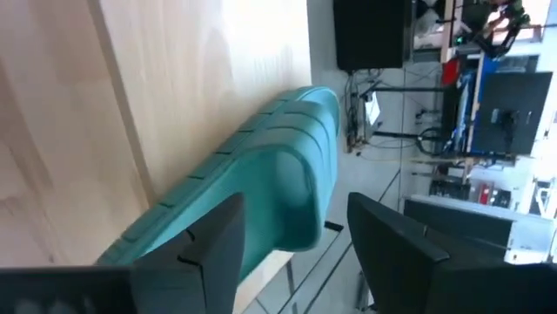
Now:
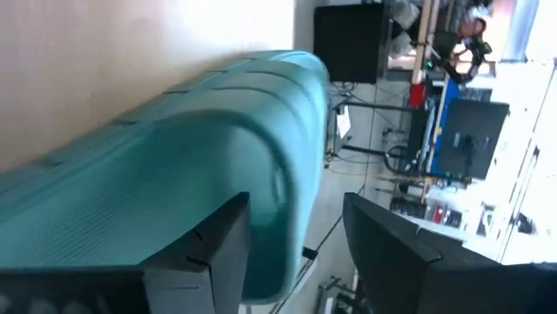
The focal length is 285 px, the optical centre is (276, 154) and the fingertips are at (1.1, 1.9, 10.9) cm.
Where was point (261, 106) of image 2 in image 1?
[294, 138]
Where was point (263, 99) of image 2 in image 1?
[294, 134]
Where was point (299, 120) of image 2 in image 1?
[317, 143]
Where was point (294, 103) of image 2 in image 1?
[313, 133]
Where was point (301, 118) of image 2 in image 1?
[318, 142]
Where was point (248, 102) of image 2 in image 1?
[286, 136]
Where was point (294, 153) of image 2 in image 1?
[316, 162]
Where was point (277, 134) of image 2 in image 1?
[303, 154]
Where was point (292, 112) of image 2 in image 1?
[313, 138]
